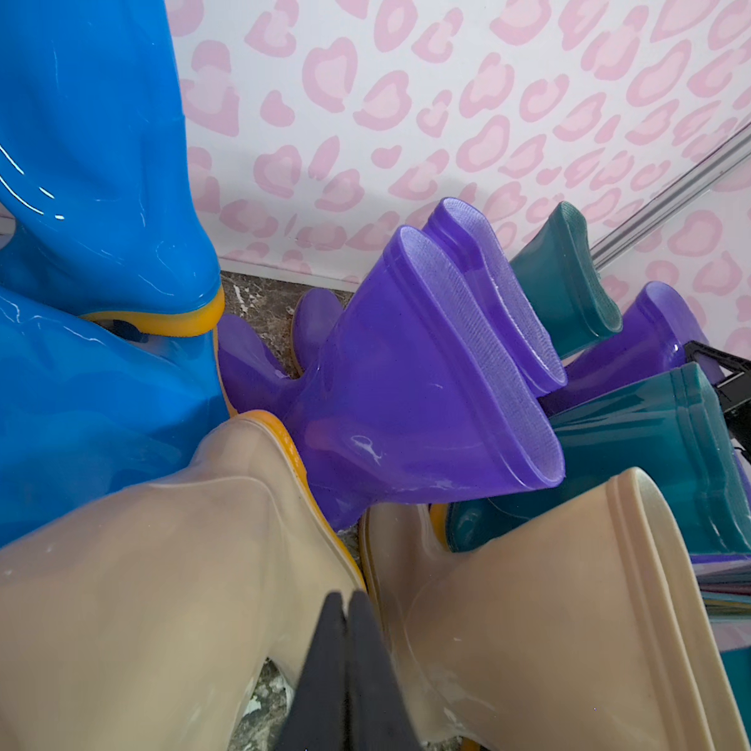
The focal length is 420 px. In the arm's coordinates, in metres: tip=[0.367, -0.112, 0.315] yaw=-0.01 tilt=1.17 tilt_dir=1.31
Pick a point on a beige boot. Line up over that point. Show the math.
Beige boot: pixel (168, 561)
Going straight down, the gripper lands at: (212, 651)
Offset right in the picture ≈ -0.025 m
Offset up in the picture ≈ 0.027 m
Picture right, in the arm's axes = (cos(yaw), sin(yaw)) = (cos(-0.01), sin(-0.01)) = (1.000, -0.010)
Picture up, in the arm's axes = (-sin(yaw), cos(yaw)) = (0.010, 1.000)
Move = offset right × picture right + offset up × picture up = -0.025 × (1.000, -0.010) + 0.027 × (0.010, 1.000) = (-0.025, 0.027) m
Target = tip + move = (0.367, -0.112) + (-0.025, 0.027) = (0.342, -0.085) m
Length of the move = √((-0.025)² + 0.027²) = 0.037 m
Lined up before the move (within 0.02 m)? 0.037 ≥ 0.02, so no
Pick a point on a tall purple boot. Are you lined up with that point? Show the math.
Tall purple boot: pixel (410, 413)
Going straight down, the gripper lands at: (212, 651)
Offset right in the picture ≈ 0.102 m
Offset up in the picture ≈ 0.126 m
Picture right, in the arm's axes = (cos(yaw), sin(yaw)) = (cos(-0.01), sin(-0.01)) = (1.000, -0.010)
Picture up, in the arm's axes = (-sin(yaw), cos(yaw)) = (0.010, 1.000)
Move = offset right × picture right + offset up × picture up = 0.102 × (1.000, -0.010) + 0.126 × (0.010, 1.000) = (0.103, 0.125) m
Target = tip + move = (0.367, -0.112) + (0.103, 0.125) = (0.470, 0.013) m
Length of the move = √(0.103² + 0.125²) = 0.162 m
Lined up (within 0.02 m)? 0.162 ≥ 0.02, so no
